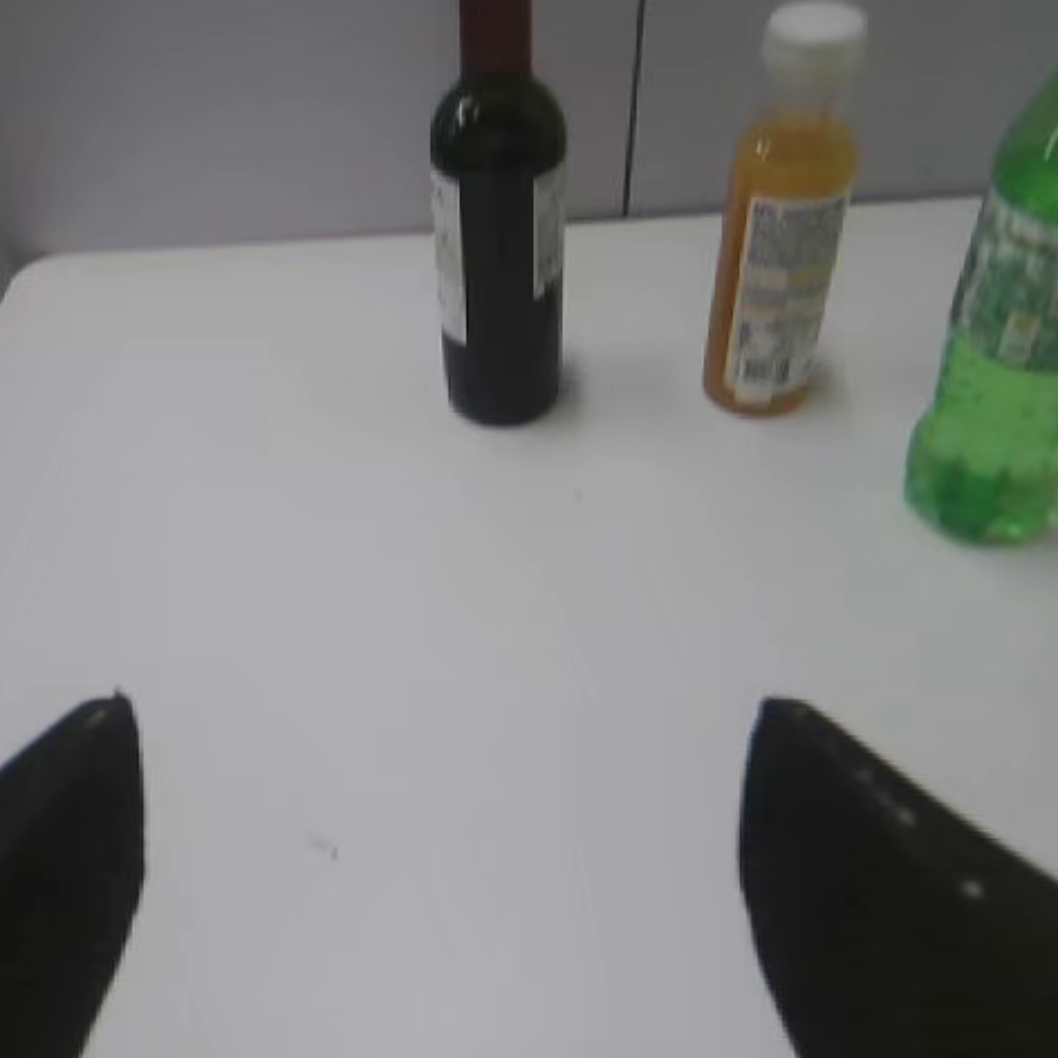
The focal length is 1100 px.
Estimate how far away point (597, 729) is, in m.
0.412
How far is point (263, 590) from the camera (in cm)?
47.8
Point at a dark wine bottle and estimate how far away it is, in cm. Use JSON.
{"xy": [498, 128], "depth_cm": 45.2}
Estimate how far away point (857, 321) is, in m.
0.578
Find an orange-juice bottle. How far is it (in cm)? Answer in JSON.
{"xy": [799, 155], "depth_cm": 44.1}
